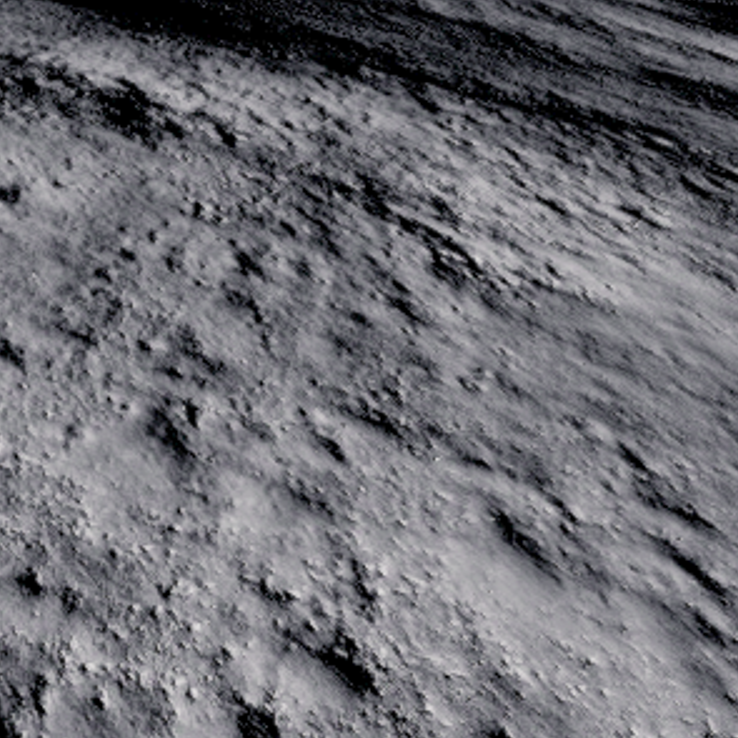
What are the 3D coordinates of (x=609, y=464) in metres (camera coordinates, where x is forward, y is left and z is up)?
(11.42, -3.20, -1.26)

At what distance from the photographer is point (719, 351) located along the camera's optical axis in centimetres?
1658

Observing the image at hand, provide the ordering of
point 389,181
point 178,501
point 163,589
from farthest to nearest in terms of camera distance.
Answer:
point 389,181 → point 178,501 → point 163,589

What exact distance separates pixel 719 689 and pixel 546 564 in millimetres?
1892

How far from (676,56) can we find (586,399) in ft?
176

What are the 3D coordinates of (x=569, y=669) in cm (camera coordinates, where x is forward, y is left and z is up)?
(774, -179, -274)

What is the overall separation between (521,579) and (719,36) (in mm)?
80257

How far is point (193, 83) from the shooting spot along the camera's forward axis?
1139 inches

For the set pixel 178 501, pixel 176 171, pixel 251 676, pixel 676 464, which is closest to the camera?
pixel 251 676

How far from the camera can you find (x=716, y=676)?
829 cm

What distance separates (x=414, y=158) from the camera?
81.1 feet

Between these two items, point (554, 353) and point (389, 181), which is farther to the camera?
point (389, 181)

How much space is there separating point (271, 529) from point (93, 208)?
369 inches

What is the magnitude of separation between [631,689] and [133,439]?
5.56 meters

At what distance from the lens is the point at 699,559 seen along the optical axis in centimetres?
1001

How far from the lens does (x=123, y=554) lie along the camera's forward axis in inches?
285

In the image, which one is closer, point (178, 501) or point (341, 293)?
point (178, 501)

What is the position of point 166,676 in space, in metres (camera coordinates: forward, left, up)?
(6.26, 1.62, -2.41)

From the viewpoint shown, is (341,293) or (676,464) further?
(341,293)

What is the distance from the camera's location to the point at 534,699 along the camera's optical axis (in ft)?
23.9

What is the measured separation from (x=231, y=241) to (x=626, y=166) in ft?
65.2

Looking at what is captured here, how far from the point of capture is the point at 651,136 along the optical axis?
1402 inches

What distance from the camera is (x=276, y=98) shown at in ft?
94.9
